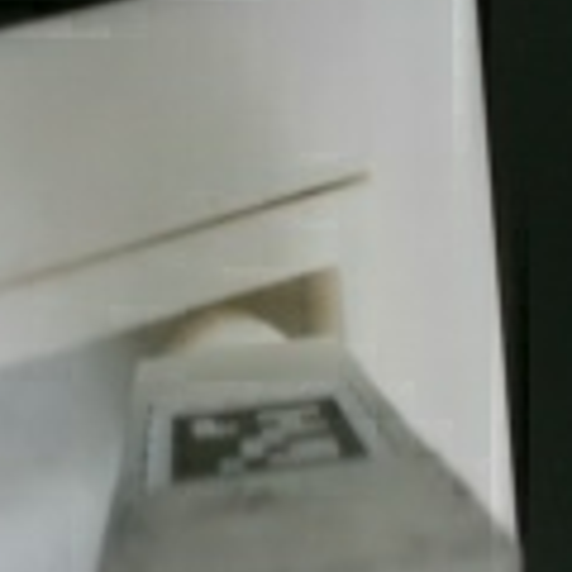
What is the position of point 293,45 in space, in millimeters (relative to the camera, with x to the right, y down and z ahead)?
(1, -21, 121)

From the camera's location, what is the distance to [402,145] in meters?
0.125

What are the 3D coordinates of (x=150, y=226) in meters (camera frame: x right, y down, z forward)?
(-0.021, -0.005, 0.118)

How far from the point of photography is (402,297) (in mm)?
126

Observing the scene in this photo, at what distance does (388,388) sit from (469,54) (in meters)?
0.033

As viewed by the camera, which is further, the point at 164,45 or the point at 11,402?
the point at 11,402

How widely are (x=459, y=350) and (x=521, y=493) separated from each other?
0.046 m

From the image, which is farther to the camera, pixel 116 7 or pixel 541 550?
pixel 541 550

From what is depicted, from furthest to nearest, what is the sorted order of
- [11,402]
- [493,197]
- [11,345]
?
[493,197] > [11,402] > [11,345]

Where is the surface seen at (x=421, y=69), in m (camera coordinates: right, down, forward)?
(0.022, -0.020, 0.125)

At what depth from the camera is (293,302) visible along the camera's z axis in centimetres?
12.7

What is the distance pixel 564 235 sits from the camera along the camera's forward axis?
164 millimetres

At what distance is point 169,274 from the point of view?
0.389ft

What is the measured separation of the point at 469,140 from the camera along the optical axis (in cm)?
12.7

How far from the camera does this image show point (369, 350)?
0.125m

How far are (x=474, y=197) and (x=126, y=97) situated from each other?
0.188ft

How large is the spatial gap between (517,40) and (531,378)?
0.040m

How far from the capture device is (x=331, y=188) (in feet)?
0.405

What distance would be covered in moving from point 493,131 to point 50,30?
0.091 m

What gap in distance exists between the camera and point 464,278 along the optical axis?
5.02 inches

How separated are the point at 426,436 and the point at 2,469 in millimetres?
78

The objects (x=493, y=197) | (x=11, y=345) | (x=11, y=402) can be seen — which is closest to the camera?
(x=11, y=345)
